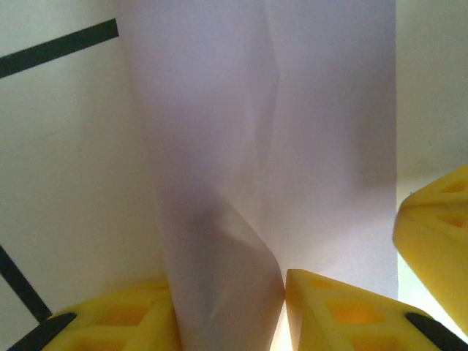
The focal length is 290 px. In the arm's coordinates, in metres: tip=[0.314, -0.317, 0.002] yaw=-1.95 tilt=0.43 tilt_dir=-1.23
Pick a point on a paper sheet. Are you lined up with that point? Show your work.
Paper sheet: pixel (265, 98)
Spot straight below the gripper: (236, 282)
Offset right in the image ≈ 0.008 m
Offset up in the image ≈ 0.058 m
Image right, in the arm's axes = (cos(yaw), sin(yaw)) = (cos(-1.95), sin(-1.95)) = (-0.370, -0.929)
Image up, in the arm's axes = (-sin(yaw), cos(yaw)) = (0.929, -0.370)
Move = offset right × image right + offset up × image up = 0.008 × (-0.370, -0.929) + 0.058 × (0.929, -0.370) = (0.051, -0.029) m
New position = tip + move = (0.314, -0.317) + (0.051, -0.029) = (0.365, -0.346) m
Distance to move = √(0.051² + (-0.029)²) = 0.059 m
Lined up (within 0.02 m)? 0.059 ≥ 0.02, so no
